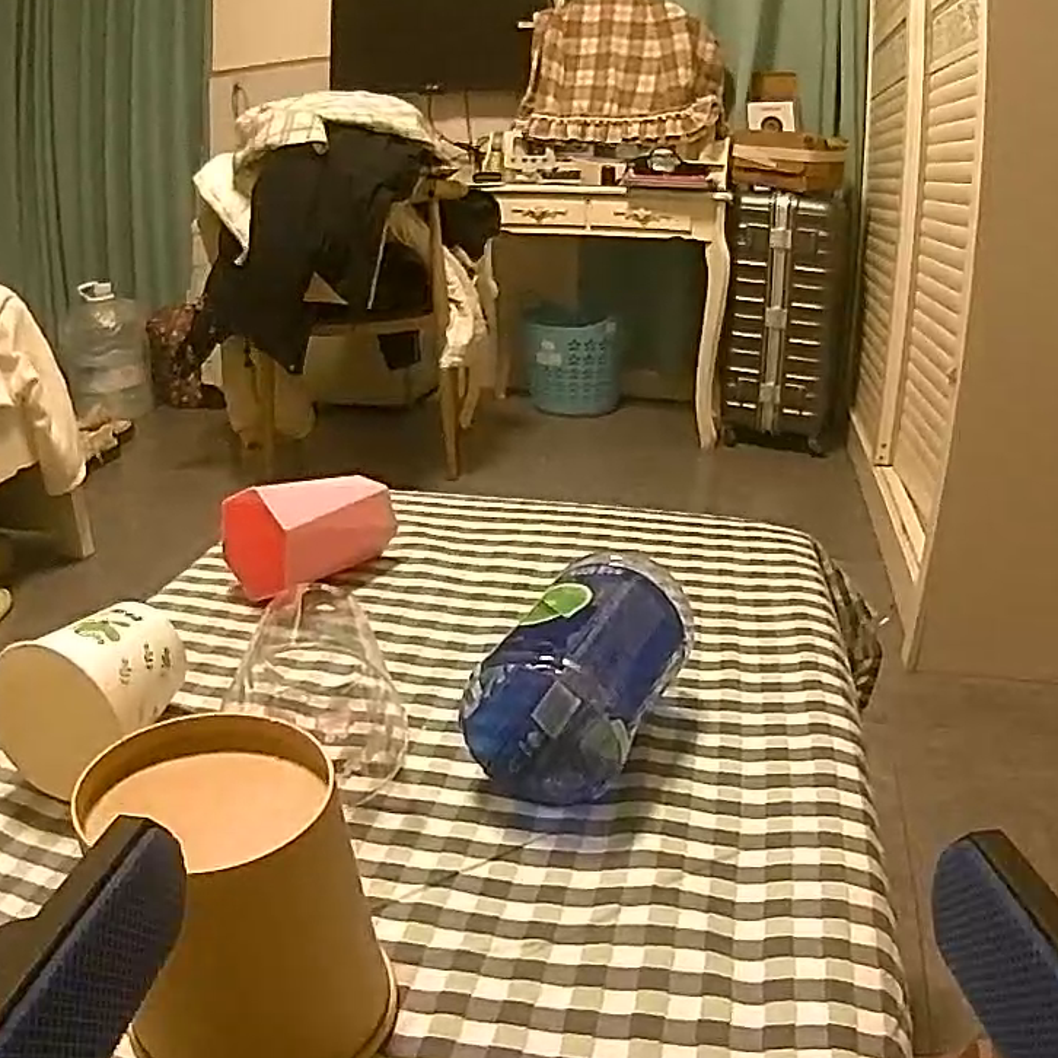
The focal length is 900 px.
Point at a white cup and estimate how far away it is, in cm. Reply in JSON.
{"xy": [83, 691], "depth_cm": 31.1}
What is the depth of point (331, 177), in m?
1.594
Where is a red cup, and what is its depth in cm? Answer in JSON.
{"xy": [300, 532], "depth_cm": 48.2}
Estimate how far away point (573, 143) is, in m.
2.383
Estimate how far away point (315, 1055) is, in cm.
21.7
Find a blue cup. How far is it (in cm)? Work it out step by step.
Location: (580, 678)
Edge pixels: (499, 638), (652, 718)
Size in the image = √((652 - 499)² + (718 - 638)²) = 173 px
Actual size ≈ 6.5 cm
Distance = focal length · actual size / size in the image = 900 · 6.5 / 173 = 33.8 cm
